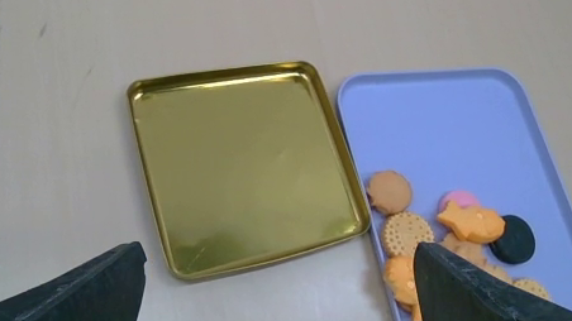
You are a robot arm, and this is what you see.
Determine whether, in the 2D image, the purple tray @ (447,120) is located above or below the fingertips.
above
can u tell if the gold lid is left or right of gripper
left
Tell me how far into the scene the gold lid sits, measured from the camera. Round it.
42 cm
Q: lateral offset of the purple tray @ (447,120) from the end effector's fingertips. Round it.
right by 16 cm
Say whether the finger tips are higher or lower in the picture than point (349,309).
higher
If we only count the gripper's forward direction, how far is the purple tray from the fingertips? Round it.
29 cm
